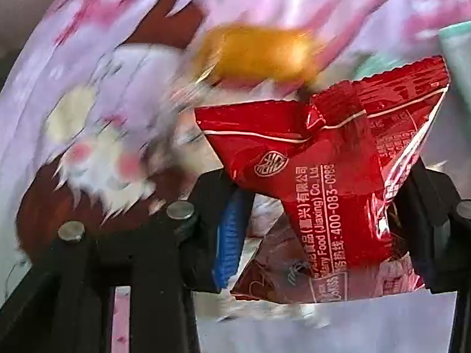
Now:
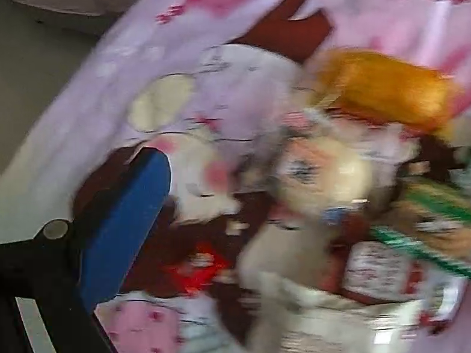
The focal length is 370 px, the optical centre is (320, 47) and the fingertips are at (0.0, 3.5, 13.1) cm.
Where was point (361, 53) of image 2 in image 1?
[229, 28]
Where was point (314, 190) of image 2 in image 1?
[206, 154]
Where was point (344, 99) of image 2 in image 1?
[221, 70]
